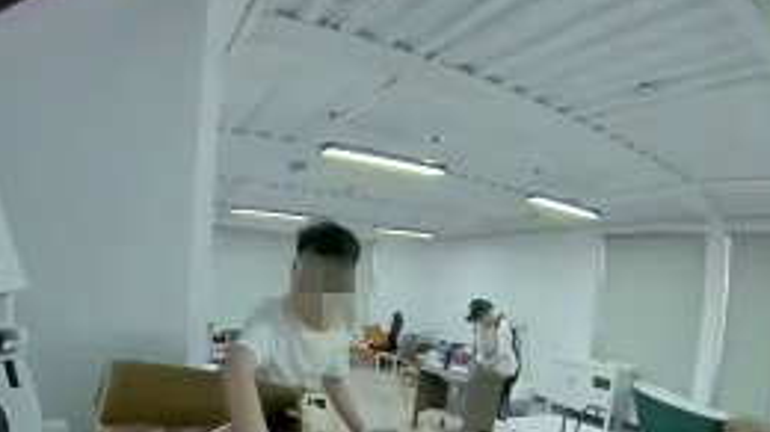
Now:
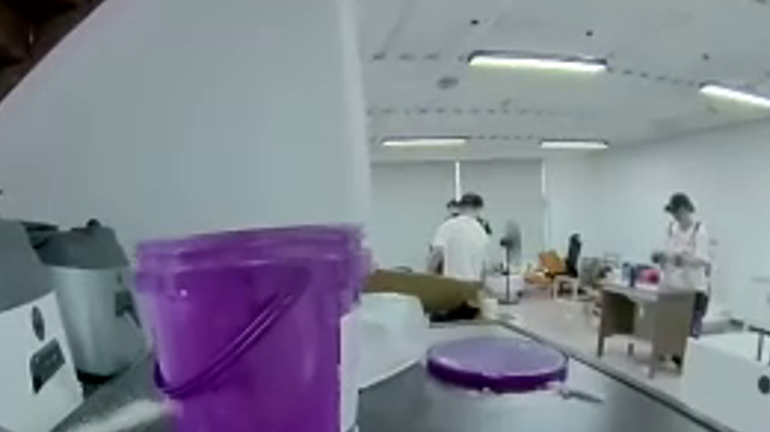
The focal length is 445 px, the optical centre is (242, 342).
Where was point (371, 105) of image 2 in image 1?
[223, 172]
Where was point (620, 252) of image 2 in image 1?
[437, 331]
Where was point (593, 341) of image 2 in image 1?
[408, 413]
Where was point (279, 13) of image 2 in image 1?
[142, 82]
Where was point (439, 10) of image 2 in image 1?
[302, 98]
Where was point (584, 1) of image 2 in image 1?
[436, 110]
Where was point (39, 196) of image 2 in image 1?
out of view
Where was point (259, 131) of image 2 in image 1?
[100, 201]
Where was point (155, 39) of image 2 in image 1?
[8, 85]
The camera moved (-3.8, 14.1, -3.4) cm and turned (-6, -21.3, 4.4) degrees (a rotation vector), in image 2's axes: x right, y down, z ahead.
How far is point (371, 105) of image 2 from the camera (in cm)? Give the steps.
In image 1: (223, 172)
Lens distortion: too large to triangulate
Depth ≈ 434.0 cm
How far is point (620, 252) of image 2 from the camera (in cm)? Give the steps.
In image 1: (437, 331)
Lens distortion: too large to triangulate
Depth ≈ 477.9 cm
